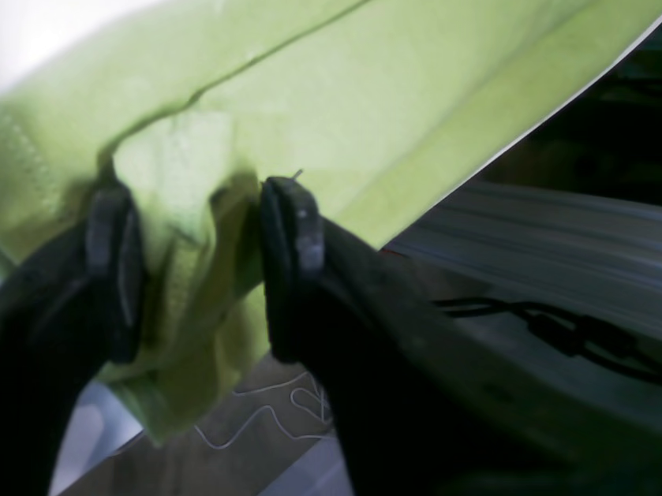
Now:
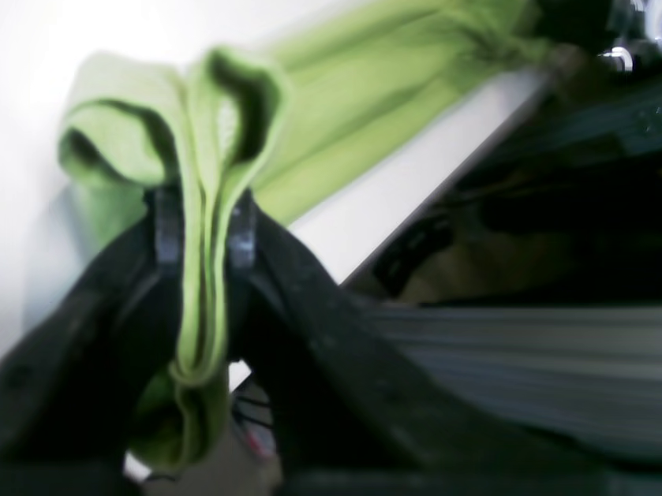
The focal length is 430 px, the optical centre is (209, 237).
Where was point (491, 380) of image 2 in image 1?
[600, 281]
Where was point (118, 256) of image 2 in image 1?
on the gripper
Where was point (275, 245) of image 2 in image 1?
on the gripper
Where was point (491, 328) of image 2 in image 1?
[619, 228]
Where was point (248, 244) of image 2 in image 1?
on the gripper
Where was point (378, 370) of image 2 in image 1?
on the gripper
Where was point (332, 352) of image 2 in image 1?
on the gripper
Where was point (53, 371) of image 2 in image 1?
on the gripper
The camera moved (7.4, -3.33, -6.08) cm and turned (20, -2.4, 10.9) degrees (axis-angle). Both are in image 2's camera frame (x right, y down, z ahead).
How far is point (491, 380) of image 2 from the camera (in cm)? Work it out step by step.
Match in image 1: (600, 281)
Lens distortion: too large to triangulate
Depth ≈ 31.3 cm
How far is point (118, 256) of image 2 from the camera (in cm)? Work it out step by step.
Match in image 1: it moves with the camera, so can't triangulate
Depth ≈ 8.9 cm
